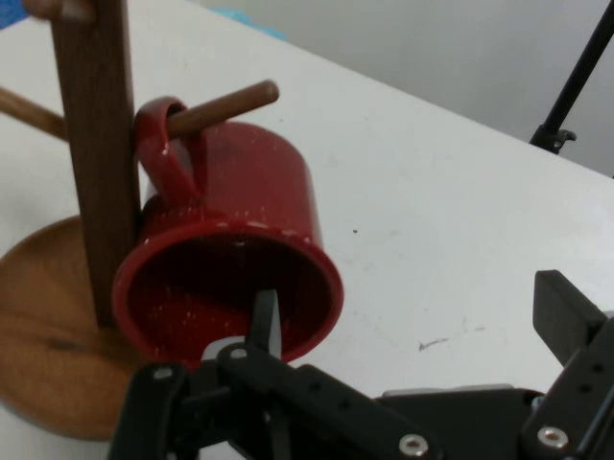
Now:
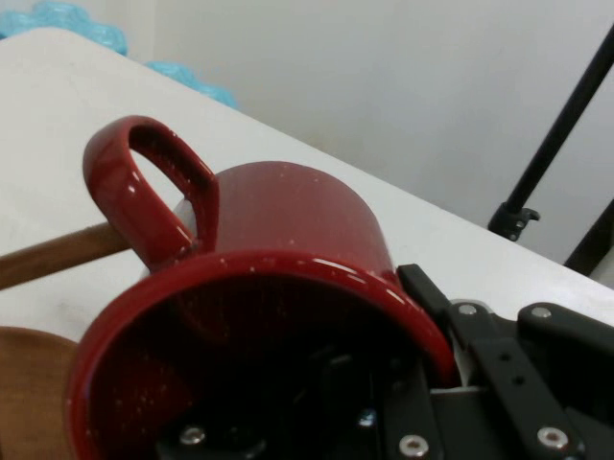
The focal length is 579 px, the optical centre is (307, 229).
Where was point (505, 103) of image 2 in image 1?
[544, 34]
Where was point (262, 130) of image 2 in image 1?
[318, 61]
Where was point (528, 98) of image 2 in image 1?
[566, 27]
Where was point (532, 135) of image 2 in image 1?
[572, 64]
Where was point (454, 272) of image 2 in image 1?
[493, 176]
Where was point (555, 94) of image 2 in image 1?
[593, 22]
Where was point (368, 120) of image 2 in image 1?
[411, 57]
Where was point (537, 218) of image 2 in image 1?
[574, 138]
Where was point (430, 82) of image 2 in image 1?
[471, 16]
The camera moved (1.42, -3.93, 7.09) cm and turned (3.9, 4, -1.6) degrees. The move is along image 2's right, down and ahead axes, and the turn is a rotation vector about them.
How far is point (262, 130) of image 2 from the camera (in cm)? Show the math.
In image 1: (318, 61)
Lens distortion: small
With the camera's turn undone = (318, 61) rotated by (-3.9, -4, 1.6) degrees = (282, 103)
Disparity in y = 103 - 130 = -27 px
Pixels from centre = 103 - 229 = -126 px
Depth = (focal length * move down - pixels from centre * move ahead) / disparity = (579 * (-3.93) - (-126) * 7.09) / (-27) = (-2275.47 - (-893.34)) / (-27) = -1382.13 / (-27) = 51.2 cm
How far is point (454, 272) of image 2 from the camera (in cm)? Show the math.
In image 1: (493, 176)
Lens distortion: small
With the camera's turn undone = (493, 176) rotated by (-3.9, -4, 1.6) degrees = (450, 221)
Disparity in y = 221 - 272 = -51 px
Pixels from centre = 221 - 229 = -8 px
Depth = (focal length * move down - pixels from centre * move ahead) / disparity = (579 * (-3.93) - (-8) * 7.09) / (-51) = (-2275.47 - (-56.72)) / (-51) = -2218.75 / (-51) = 43.5 cm
